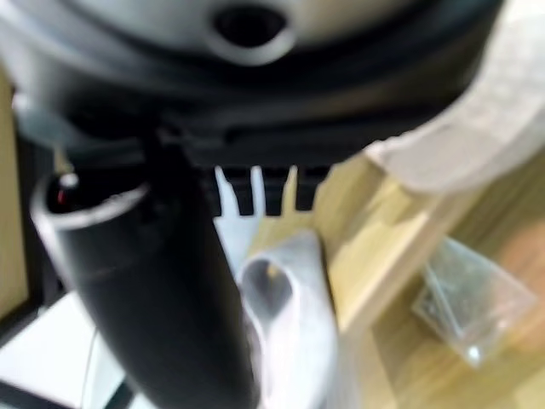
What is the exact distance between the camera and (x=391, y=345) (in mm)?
373

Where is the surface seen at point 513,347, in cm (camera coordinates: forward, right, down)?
(22.6, 21.7, 12.2)

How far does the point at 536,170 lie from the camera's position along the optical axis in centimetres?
24.7

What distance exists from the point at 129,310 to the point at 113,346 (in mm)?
14

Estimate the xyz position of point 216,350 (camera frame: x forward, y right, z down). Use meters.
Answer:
(0.075, -0.016, 0.040)

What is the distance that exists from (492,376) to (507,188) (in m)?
0.19

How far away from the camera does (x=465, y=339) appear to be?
271 millimetres

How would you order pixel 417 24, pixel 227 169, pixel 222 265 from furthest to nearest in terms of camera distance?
pixel 227 169 > pixel 222 265 > pixel 417 24

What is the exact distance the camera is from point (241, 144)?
61 millimetres

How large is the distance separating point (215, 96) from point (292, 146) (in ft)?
0.07

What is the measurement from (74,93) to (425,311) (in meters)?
0.40

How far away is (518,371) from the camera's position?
0.22 meters

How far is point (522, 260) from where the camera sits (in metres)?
0.24

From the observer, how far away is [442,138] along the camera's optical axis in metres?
0.14

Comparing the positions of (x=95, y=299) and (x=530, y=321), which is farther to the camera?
(x=530, y=321)

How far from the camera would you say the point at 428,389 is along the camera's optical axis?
0.30 metres

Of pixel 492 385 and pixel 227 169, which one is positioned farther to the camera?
pixel 492 385

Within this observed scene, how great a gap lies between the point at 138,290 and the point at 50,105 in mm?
42

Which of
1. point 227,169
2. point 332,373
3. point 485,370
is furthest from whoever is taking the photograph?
point 485,370

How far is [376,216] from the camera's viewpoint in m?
0.20

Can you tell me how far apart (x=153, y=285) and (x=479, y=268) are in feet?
1.11

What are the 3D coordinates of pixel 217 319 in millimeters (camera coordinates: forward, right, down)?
(73, -15, 30)

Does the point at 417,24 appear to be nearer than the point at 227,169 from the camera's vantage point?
Yes
